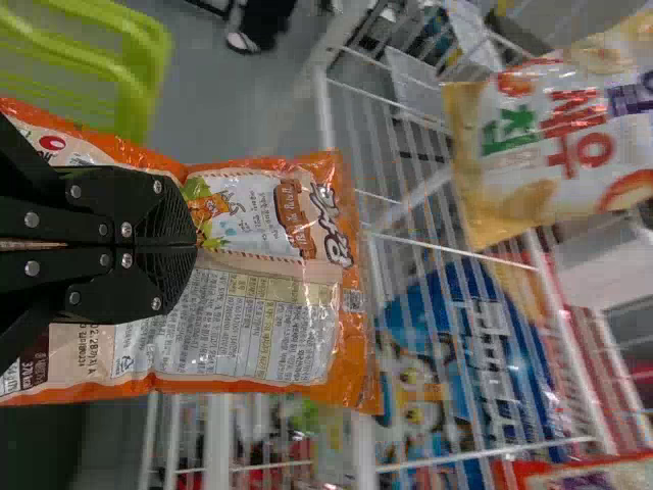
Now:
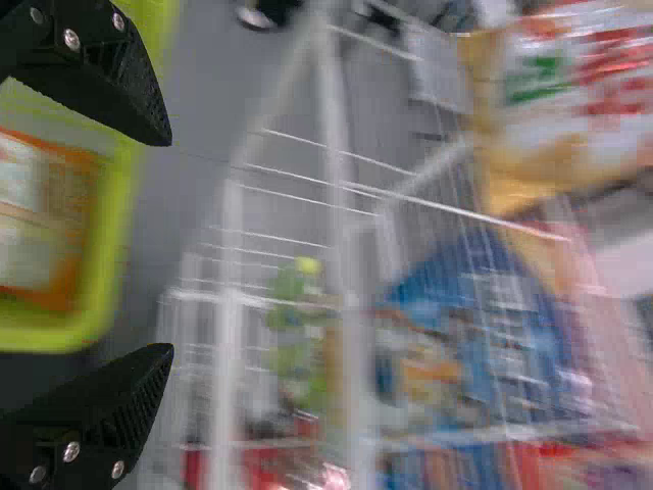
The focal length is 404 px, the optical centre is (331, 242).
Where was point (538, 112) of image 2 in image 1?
[513, 160]
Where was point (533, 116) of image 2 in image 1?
[508, 163]
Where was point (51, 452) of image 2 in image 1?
on the gripper
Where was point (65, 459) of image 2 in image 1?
on the gripper
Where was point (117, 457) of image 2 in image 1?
on the gripper
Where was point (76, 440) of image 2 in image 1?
on the gripper
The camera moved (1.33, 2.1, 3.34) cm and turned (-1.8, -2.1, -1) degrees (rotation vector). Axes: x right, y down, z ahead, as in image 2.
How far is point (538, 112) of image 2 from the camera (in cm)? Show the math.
Match in image 1: (513, 160)
Lens distortion: small
Corrected for the turn = (513, 160) rotated by (1.8, 2.1, 1) degrees = (534, 149)
Shift in y = 149 - 112 = 37 px
Pixels from centre = 149 - 242 = -93 px
Depth = (focal length · move down - pixels from centre · move ahead) / shift = (404 · 2.1 - (-93) · 3.34) / 37 = (848.4 - (-310.62)) / 37 = 1159.02 / 37 = 31.3 cm
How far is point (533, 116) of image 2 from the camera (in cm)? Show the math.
Match in image 1: (508, 163)
Lens distortion: small
Corrected for the turn = (508, 163) rotated by (1.8, 2.1, 1) degrees = (529, 152)
Shift in y = 152 - 116 = 36 px
Pixels from centre = 152 - 242 = -90 px
Depth = (focal length · move down - pixels from centre · move ahead) / shift = (404 · 2.1 - (-90) · 3.34) / 36 = (848.4 - (-300.6)) / 36 = 1149 / 36 = 31.9 cm
